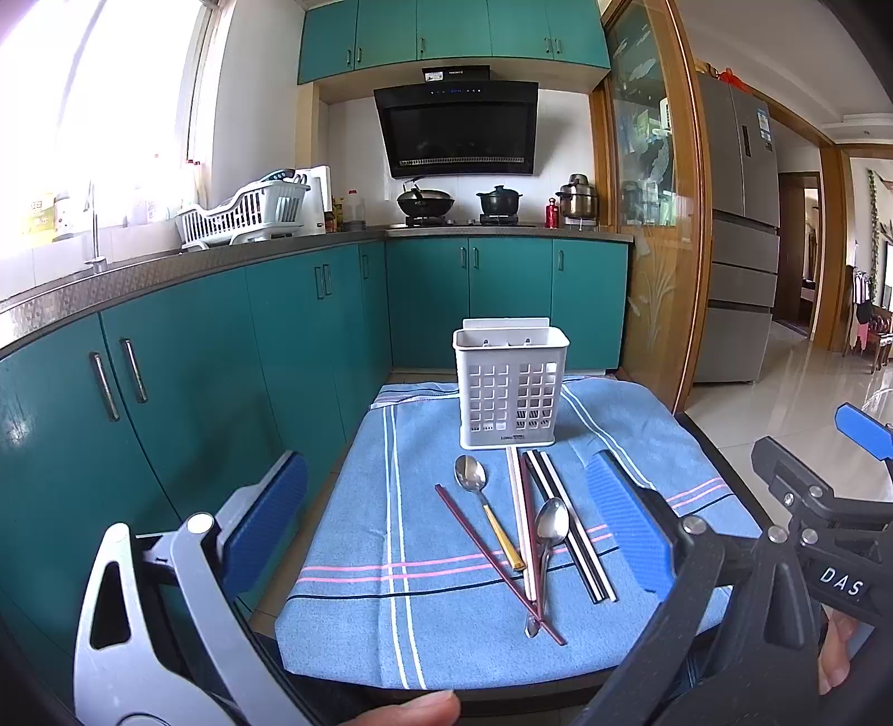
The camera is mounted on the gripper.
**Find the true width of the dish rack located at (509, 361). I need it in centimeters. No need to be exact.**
Approximately 13 centimeters.

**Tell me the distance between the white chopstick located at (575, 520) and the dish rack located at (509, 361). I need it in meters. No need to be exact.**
0.21 meters

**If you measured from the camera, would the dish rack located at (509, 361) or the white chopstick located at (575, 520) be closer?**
That's the white chopstick.

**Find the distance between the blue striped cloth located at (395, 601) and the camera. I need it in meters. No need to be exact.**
Depth: 0.25 meters.

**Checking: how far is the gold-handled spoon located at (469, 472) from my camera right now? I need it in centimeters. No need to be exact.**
It's about 41 centimeters away.

